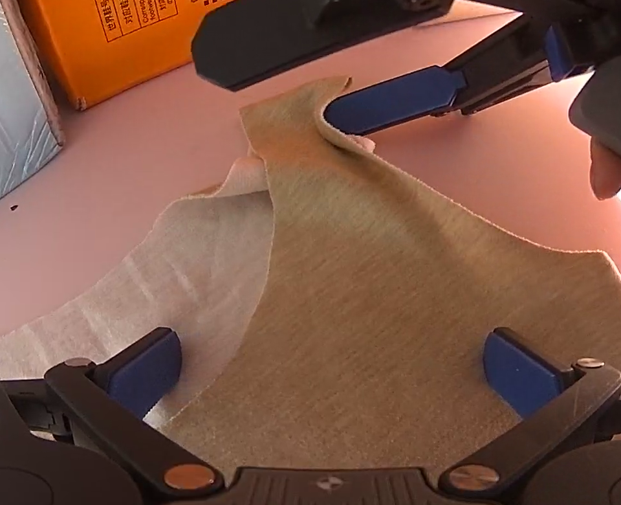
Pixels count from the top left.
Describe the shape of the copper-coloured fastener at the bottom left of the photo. It is round, looking like a slightly flattened oval from this angle.
Can you tell how far the spot at (134, 114) is from the camera? Reply in plain English. The depth at the spot at (134, 114) is 22 cm.
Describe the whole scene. A piece of tan fabric with a paler side lies on a pinkish surface, with a black and blue gripper reaching in at the top and another gripper's two jaws at the bottom. An orange box with printed text stands at the upper left, beside a pale blue, shiny object. Bright light comes in from the right.
Tell me the distance between the camera and the spot @ (303, 121). Reply in plain English. As far as I can tell, the spot @ (303, 121) is 20 cm from the camera.
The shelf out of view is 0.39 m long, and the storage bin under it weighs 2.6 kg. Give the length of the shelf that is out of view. The shelf is 0.39 m long.
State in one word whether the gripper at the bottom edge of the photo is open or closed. Open
